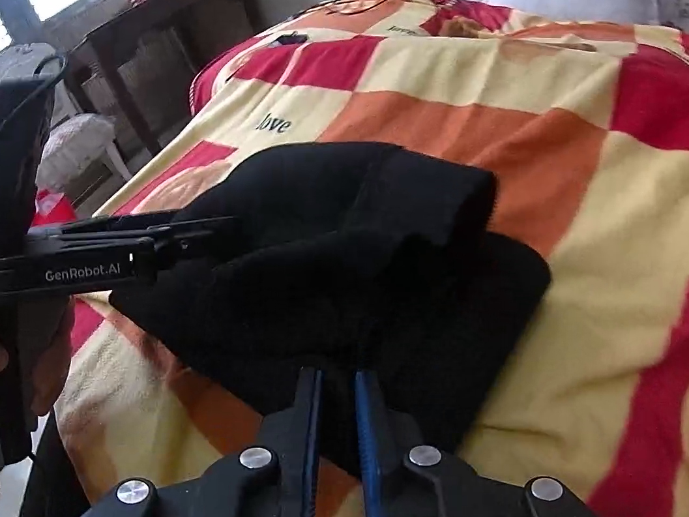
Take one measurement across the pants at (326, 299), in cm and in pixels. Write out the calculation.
Real size: about 13.7 cm
Opposite edges: (263, 414), (409, 150)
Apparent size = sqrt((409 - 263)^2 + (414 - 150)^2) = 302 px
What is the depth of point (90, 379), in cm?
24.2
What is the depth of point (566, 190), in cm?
21.6
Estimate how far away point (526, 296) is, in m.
0.160
